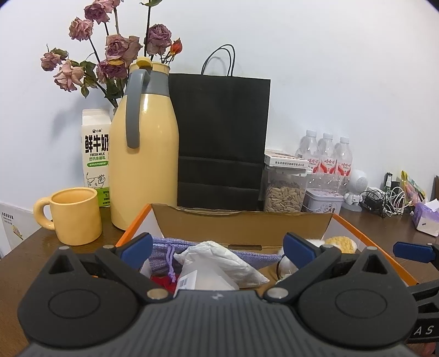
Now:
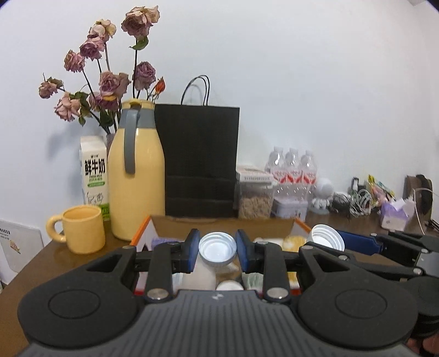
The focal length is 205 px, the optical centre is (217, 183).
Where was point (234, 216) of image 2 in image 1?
[258, 209]
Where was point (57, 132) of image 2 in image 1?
[63, 110]
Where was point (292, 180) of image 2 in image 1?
[325, 169]
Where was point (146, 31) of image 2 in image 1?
out of view
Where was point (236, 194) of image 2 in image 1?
[263, 182]
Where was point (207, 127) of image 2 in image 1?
[232, 100]
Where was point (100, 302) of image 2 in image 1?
on the gripper
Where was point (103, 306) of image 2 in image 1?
on the gripper
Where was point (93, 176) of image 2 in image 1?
[95, 154]
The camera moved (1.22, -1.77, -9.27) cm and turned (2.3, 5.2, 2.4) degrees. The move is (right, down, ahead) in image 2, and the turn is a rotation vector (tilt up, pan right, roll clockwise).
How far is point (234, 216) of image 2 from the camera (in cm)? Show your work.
In image 1: (258, 209)
Lens distortion: small
Without the rotation = (258, 209) rotated by (-2.3, -5.2, -2.4) degrees = (240, 216)
Disparity in x = 240 - 234 = 6 px, too small to triangulate
Estimated depth: about 60.5 cm
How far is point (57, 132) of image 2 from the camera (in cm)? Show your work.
In image 1: (63, 110)
Lens distortion: too large to triangulate
Estimated depth: about 56.8 cm
